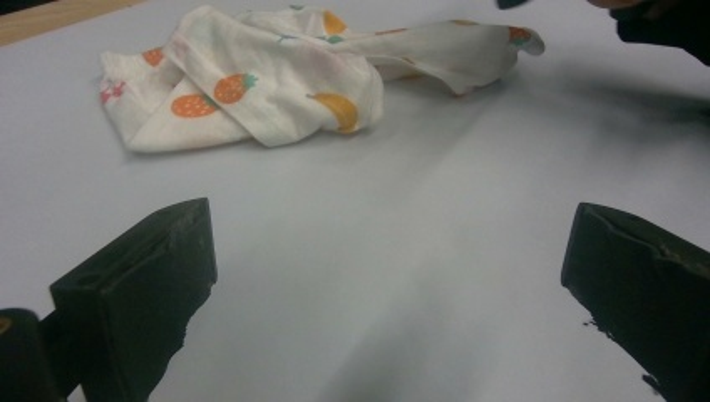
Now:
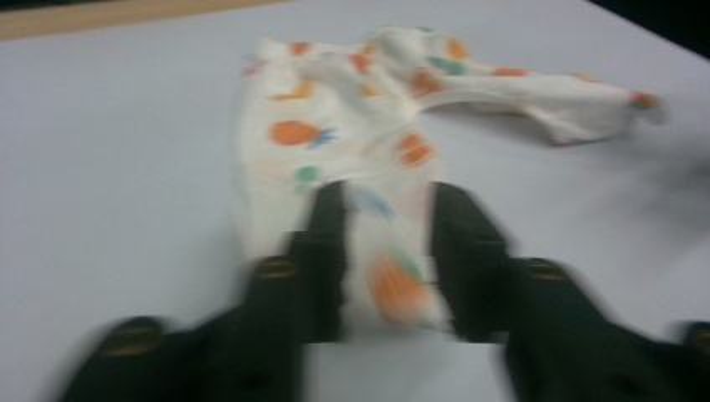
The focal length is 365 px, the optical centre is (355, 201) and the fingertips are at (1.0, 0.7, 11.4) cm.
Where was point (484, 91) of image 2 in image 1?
[373, 56]
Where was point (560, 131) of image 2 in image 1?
[453, 82]
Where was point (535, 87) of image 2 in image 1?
[415, 43]
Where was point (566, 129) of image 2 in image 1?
[459, 79]
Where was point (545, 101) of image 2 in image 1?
[429, 54]
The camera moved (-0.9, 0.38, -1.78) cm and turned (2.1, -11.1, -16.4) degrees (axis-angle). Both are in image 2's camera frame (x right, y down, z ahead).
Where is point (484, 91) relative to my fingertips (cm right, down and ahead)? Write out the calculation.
Same point in image 1: (373, 56)
Lens distortion: small
Without the rotation = (373, 56) rotated by (-2.1, 11.1, 16.4) degrees = (484, 87)
Parallax in y = 87 − 91 = -4 px, too small to triangulate
Estimated depth ≈ 28.0 cm
Right of the camera = (x − centre x) × depth ÷ focal length = (484 − 355) × 28.0 ÷ 365 = 9.9 cm
Down from the camera = (y − centre y) × depth ÷ focal length = (91 − 201) × 28.0 ÷ 365 = -8.4 cm
Offset = (right, down, depth) − fingertips = (9.9, -8.4, 28.0) − (1.0, 0.7, 11.4) = (8.9, -9.1, 16.6) cm
Would closing now pinch that exact spot? no
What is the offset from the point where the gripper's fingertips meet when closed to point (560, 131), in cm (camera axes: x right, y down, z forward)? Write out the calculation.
Same point in image 1: (453, 82)
Lens distortion: small
Without the rotation = (453, 82) rotated by (-2.1, 11.1, 16.4) degrees = (563, 132)
Parallax in x = 563 − 560 = 3 px, too small to triangulate
Estimated depth ≈ 27.7 cm
Right of the camera ≈ 15.7 cm
Down from the camera ≈ -5.4 cm
Offset = (right, down, depth) − fingertips = (15.7, -5.4, 27.7) − (1.0, 0.7, 11.4) = (14.7, -6.1, 16.3) cm
Would closing now pinch that exact spot? no
